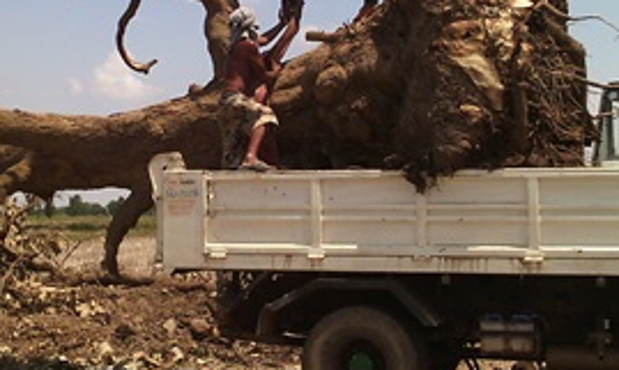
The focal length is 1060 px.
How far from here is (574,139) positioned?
27.2 ft

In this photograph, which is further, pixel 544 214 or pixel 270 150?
pixel 270 150

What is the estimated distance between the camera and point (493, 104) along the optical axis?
772 cm

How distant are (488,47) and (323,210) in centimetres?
172

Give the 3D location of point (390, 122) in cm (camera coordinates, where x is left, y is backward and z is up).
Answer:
(-69, -920, 54)

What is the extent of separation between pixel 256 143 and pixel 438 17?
182 cm

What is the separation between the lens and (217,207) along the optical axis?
830 cm

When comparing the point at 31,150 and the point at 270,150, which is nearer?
the point at 270,150

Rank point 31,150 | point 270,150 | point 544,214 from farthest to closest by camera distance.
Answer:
point 31,150 → point 270,150 → point 544,214

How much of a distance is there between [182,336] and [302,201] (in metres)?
4.14

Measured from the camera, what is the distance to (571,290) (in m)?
7.85

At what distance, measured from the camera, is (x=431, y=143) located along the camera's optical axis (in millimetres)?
7788

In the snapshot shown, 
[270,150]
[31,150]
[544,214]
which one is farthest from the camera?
[31,150]

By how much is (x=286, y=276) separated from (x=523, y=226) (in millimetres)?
1892

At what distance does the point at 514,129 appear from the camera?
7807mm

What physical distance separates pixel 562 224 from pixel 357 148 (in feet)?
8.35

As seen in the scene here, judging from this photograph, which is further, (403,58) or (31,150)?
(31,150)

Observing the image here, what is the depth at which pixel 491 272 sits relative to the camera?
7611 millimetres

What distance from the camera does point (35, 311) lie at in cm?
1294

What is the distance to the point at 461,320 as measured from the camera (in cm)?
812

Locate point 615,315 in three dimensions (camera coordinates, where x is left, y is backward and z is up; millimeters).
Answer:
(-2166, -7815, -921)

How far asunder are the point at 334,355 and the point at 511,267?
1508 mm

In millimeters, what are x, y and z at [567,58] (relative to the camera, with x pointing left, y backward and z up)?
(-2007, -8386, 993)
